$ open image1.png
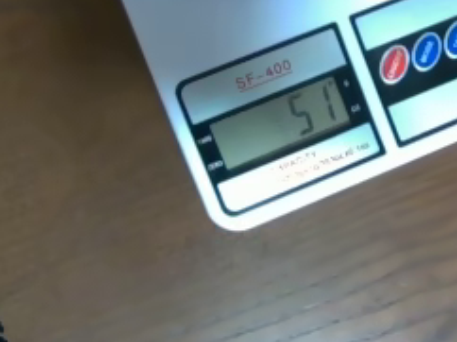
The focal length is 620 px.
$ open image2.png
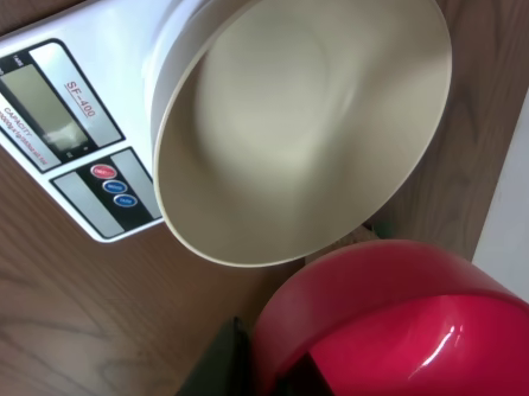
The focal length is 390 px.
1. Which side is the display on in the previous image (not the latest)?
right
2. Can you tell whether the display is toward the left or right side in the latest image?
left
